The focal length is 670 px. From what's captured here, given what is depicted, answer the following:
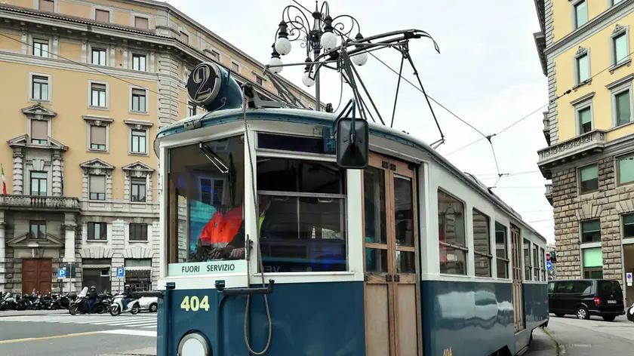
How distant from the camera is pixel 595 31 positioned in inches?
1228

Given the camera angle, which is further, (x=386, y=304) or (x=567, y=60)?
(x=567, y=60)

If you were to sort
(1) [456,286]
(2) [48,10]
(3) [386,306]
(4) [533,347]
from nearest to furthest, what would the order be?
(3) [386,306], (1) [456,286], (4) [533,347], (2) [48,10]

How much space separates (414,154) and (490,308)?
3024mm

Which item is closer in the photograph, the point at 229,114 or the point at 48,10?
the point at 229,114

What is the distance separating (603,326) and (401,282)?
690 inches

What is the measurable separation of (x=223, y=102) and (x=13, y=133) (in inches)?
1490

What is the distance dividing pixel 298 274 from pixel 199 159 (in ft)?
3.60

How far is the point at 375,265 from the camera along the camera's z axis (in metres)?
4.86

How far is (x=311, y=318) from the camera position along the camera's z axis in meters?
4.32

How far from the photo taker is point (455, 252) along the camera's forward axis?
6.39m

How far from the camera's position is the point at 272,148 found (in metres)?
4.41

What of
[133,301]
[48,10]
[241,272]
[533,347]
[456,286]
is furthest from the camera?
[48,10]

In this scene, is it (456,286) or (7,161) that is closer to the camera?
(456,286)

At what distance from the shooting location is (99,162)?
40.8 meters

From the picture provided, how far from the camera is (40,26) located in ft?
127

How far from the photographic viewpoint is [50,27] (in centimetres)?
3900

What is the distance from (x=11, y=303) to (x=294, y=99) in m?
30.3

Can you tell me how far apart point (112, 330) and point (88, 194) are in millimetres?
26021

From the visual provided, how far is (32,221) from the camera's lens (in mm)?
38344

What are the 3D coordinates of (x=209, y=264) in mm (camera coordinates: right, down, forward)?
(-706, 567, 4387)

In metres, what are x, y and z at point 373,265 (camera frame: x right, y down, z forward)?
(0.41, 0.64, 4.83)

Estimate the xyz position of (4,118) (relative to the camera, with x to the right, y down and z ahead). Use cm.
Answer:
(-1793, -340, 3841)
